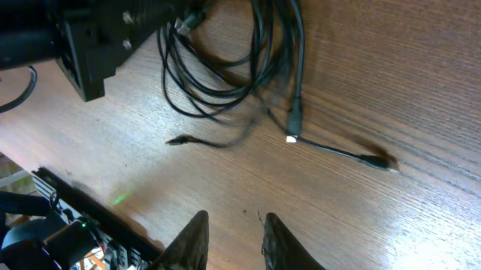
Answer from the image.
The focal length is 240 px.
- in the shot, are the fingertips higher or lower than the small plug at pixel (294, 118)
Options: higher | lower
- lower
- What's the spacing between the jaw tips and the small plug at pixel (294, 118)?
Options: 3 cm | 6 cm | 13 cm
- 13 cm
